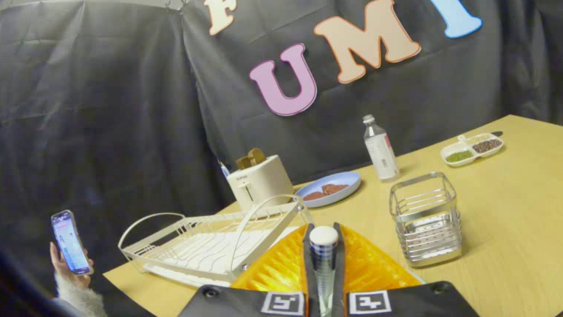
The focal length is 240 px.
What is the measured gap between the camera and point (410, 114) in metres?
0.777

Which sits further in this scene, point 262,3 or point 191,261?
point 262,3

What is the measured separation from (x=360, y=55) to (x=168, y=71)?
1021mm

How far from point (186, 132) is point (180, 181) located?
0.291 m

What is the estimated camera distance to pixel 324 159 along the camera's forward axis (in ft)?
3.356

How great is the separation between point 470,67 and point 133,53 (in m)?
1.582

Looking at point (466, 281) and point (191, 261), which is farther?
point (191, 261)

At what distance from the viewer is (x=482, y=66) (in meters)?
0.560

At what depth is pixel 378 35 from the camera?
741 millimetres

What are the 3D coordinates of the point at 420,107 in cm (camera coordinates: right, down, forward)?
(49.5, -20.3, 74.6)

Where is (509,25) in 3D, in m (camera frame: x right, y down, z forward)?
(0.782, -0.523, 0.425)

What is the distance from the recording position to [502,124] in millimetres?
540

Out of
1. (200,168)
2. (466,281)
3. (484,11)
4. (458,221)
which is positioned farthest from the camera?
(200,168)

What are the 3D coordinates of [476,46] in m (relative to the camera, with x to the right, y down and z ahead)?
(0.664, -0.434, 0.546)

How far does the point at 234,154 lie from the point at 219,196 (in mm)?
274

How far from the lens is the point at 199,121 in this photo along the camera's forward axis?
127.9 centimetres

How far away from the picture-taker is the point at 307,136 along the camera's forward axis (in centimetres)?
102.8

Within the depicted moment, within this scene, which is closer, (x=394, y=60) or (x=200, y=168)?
(x=394, y=60)

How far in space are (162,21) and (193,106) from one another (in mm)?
696

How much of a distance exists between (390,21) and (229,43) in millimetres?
788

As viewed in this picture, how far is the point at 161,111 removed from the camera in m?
1.129

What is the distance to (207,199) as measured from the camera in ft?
3.972

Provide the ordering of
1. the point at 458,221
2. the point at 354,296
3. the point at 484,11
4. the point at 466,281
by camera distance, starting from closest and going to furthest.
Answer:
the point at 354,296, the point at 466,281, the point at 458,221, the point at 484,11
